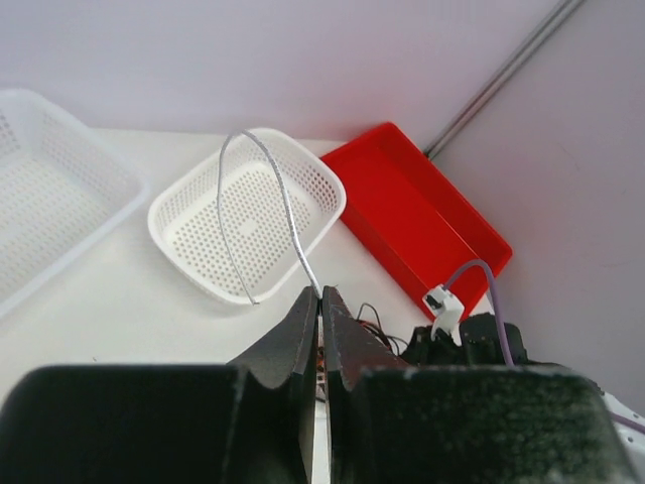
the surface at (421, 98) distance to camera (millimeters): 930
the surface at (197, 191) distance to camera (millimeters): 711
the surface at (612, 323) distance to camera (millimeters): 773
